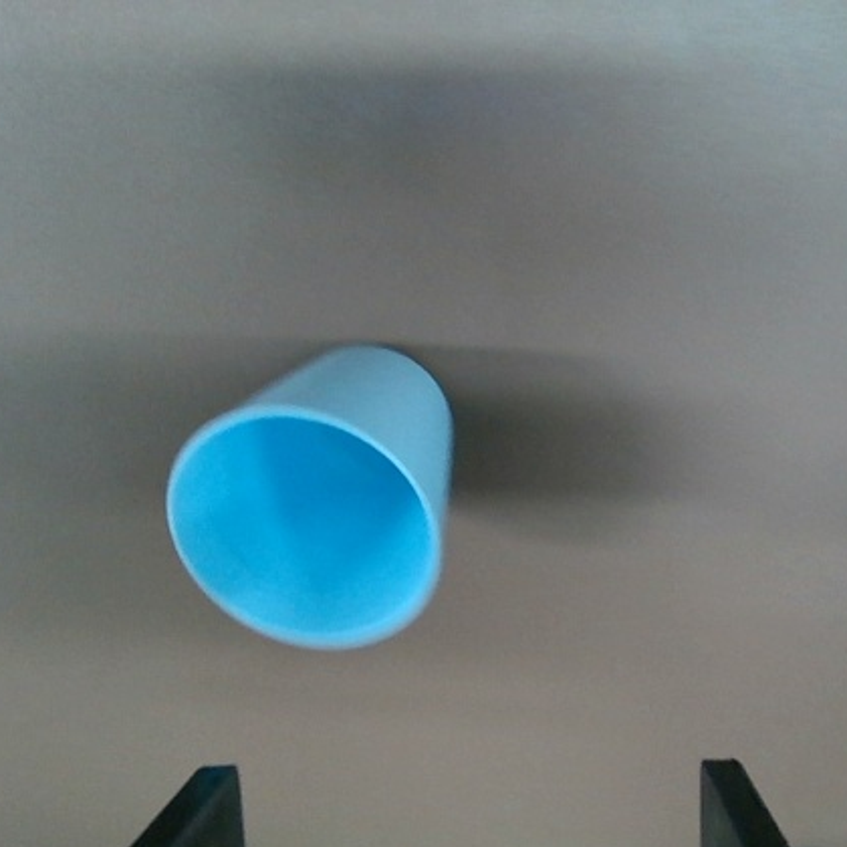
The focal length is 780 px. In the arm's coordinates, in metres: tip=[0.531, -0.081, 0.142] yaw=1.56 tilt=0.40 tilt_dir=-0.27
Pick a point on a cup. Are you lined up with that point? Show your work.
Cup: at (355, 549)
Going straight down, the gripper lands at: (533, 461)
Error right in the picture ≈ -0.059 m
Error up in the picture ≈ -0.017 m
Picture right, in the arm's axes = (cos(yaw), sin(yaw)) = (cos(1.56), sin(1.56)) = (0.011, 1.000)
Picture up, in the arm's axes = (-sin(yaw), cos(yaw)) = (-1.000, 0.011)
Move = error right × picture right + error up × picture up = -0.059 × (0.011, 1.000) + (-0.017) × (-1.000, 0.011) = (0.016, -0.059) m
New position = tip + move = (0.531, -0.081) + (0.016, -0.059) = (0.547, -0.140) m
Distance to move = √(0.016² + (-0.059)²) = 0.061 m
Lined up (within 0.02 m)? 0.061 ≥ 0.02, so no
